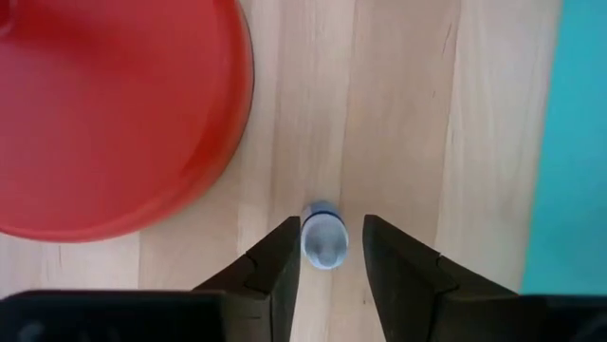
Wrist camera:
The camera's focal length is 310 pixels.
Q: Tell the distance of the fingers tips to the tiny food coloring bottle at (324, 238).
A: The distance from the fingertips to the tiny food coloring bottle at (324, 238) is 0.005 m.
